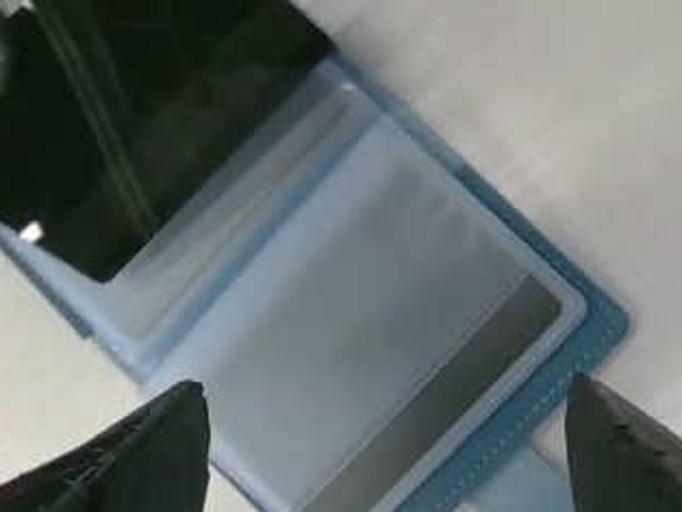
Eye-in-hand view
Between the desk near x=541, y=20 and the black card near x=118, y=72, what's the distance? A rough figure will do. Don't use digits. Ten centimetres.
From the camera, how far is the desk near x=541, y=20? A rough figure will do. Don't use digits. Twenty-one centimetres.
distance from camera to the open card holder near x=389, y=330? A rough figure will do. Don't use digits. Twenty-one centimetres.
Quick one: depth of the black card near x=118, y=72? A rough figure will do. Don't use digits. Nineteen centimetres.
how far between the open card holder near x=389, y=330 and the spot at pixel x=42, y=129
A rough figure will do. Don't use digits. Nine centimetres.
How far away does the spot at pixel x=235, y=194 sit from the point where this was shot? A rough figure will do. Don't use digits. Twenty-two centimetres.
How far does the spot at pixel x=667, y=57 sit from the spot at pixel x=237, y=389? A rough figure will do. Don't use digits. Thirteen centimetres.
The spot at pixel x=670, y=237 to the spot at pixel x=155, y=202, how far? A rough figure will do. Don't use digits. Twelve centimetres.
